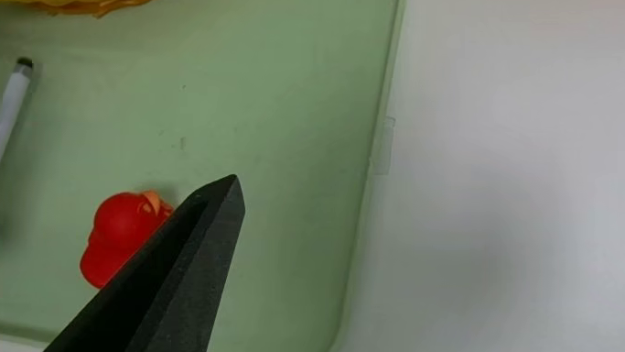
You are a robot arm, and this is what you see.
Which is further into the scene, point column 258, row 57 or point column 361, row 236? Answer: Point column 258, row 57.
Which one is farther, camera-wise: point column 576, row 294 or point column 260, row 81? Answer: Point column 260, row 81.
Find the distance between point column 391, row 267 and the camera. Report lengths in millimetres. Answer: Approximately 282 mm.
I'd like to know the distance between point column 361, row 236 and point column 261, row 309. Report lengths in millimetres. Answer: Approximately 60 mm.
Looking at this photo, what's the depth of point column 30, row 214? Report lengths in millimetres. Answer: Approximately 345 mm.
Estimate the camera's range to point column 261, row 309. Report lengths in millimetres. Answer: Approximately 293 mm.
